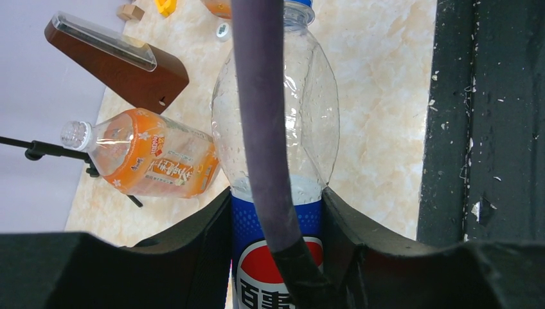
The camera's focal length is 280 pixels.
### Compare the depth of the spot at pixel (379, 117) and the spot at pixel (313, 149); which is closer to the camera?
the spot at pixel (313, 149)

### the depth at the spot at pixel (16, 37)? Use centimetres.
53.7 cm

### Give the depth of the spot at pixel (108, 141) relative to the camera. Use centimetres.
30.3 cm

